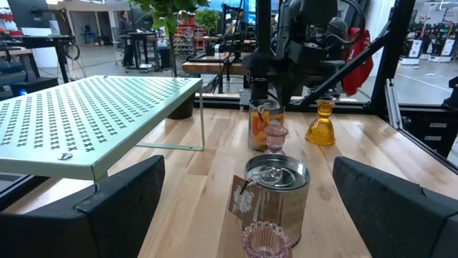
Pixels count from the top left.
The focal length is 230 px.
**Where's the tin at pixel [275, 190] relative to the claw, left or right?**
right

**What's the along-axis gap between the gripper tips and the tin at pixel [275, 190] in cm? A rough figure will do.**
11

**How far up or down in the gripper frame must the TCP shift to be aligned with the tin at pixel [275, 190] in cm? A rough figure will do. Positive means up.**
-8

